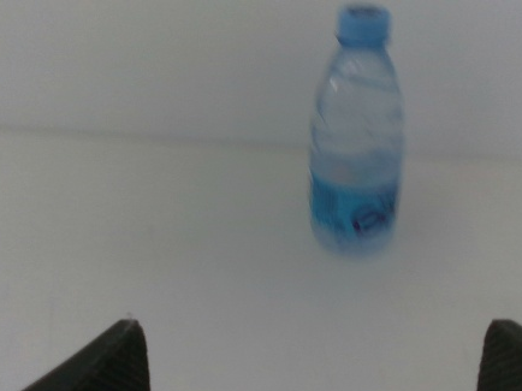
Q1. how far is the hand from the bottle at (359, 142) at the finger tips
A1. 25.8 centimeters.

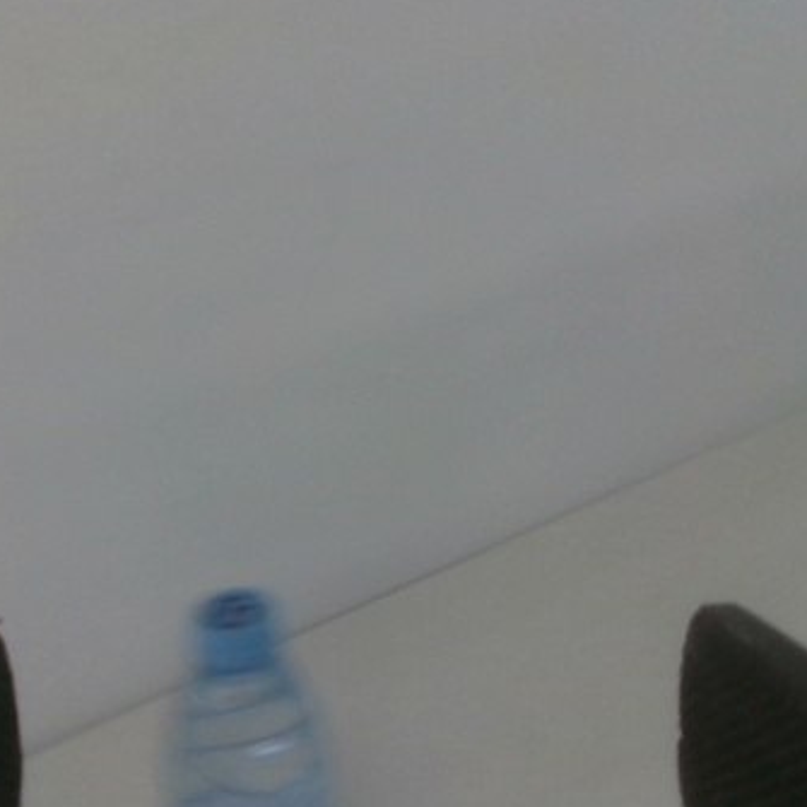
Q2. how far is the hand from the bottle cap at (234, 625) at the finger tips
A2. 26.9 centimeters.

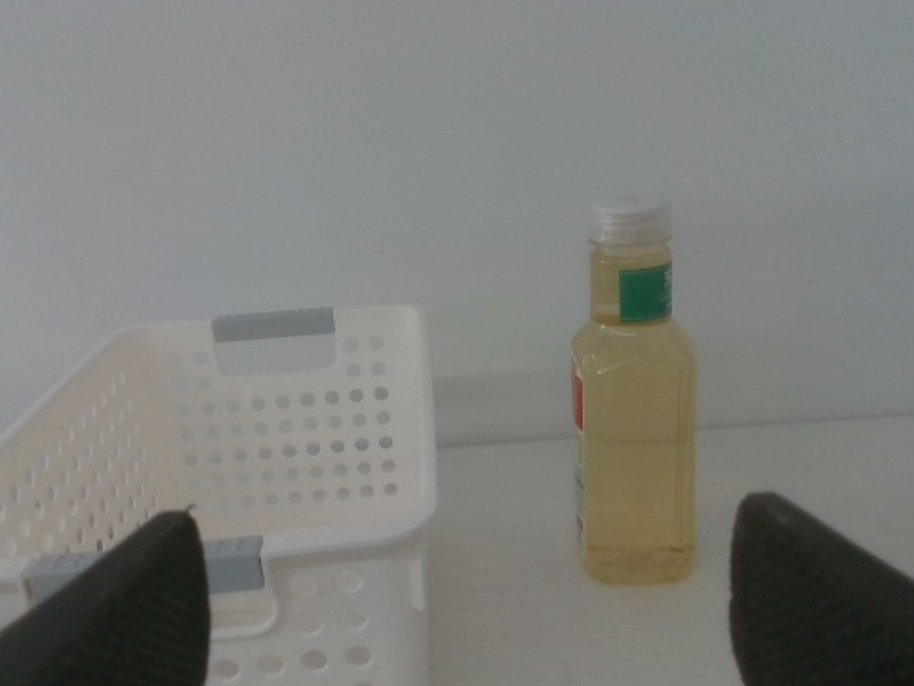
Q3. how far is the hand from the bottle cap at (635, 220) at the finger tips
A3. 30.7 centimeters.

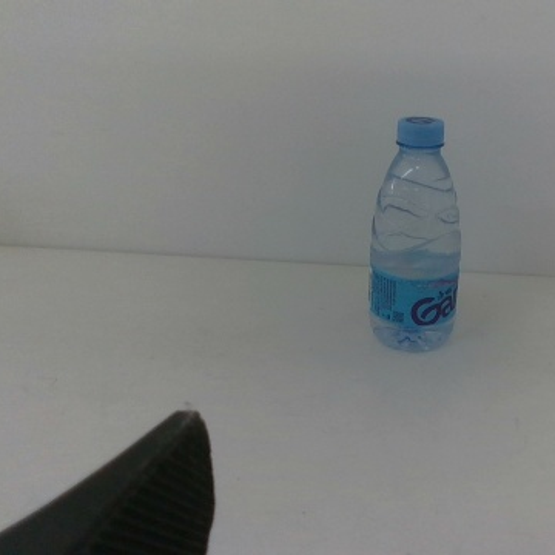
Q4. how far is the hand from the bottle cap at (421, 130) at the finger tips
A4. 37.3 centimeters.

